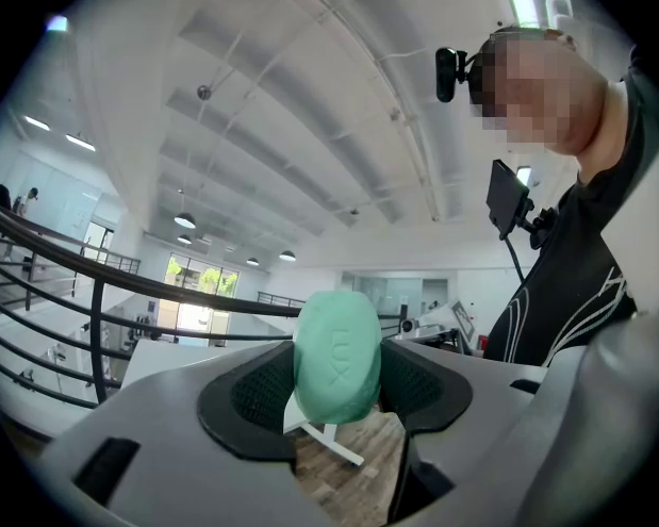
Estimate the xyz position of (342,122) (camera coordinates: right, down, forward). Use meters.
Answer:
(0.198, -2.337, 2.170)

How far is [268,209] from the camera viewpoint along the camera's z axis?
495.4 cm

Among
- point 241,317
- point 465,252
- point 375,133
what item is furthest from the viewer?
point 241,317

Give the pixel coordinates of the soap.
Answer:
[338,349]

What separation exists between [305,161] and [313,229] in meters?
3.163

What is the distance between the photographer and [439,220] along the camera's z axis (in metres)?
3.781

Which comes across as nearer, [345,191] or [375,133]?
[375,133]

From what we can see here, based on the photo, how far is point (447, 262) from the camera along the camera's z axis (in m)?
3.574

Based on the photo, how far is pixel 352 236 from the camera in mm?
5787

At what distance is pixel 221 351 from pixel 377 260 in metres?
4.784

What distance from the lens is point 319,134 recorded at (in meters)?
2.352

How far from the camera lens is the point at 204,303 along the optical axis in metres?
0.792

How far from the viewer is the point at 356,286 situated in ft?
23.795

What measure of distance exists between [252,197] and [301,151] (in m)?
2.389

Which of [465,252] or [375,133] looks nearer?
[375,133]

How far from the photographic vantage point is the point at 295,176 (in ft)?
12.380

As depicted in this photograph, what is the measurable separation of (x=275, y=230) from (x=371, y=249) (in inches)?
160.51

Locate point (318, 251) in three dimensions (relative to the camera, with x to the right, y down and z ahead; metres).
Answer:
(-0.442, -0.488, 6.657)
